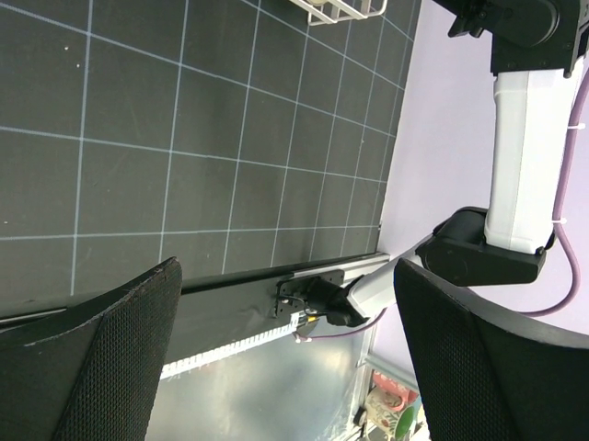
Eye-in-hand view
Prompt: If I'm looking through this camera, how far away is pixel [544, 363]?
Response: 2.5 in.

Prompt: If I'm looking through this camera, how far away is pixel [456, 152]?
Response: 32.3 in.

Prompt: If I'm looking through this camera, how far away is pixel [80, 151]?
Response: 15.4 in.

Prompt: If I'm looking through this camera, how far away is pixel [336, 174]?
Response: 28.6 in.

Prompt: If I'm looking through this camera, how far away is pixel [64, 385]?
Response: 2.9 in.

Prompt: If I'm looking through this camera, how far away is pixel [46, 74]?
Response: 14.0 in.

